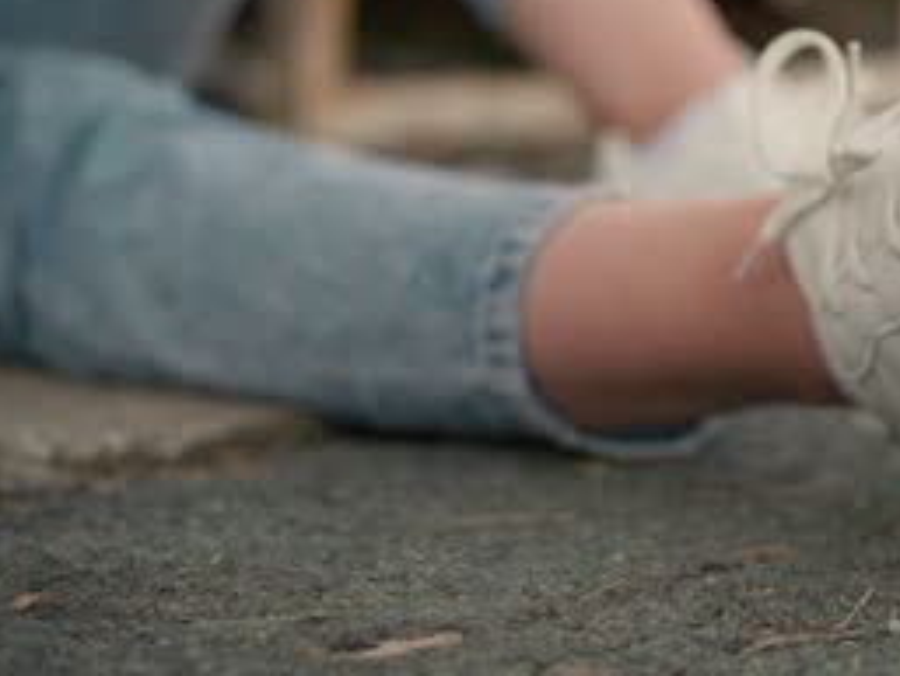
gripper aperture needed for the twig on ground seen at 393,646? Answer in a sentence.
The real-world width of the twig on ground seen at 393,646 is close to 0.005 m.
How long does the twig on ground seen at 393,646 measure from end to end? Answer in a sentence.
Based on the photo, the length of the twig on ground seen at 393,646 is estimated at 0.059 m.
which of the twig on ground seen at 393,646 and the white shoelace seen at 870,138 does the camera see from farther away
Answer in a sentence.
Between the twig on ground seen at 393,646 and the white shoelace seen at 870,138, the one lying at greater depth is the white shoelace.
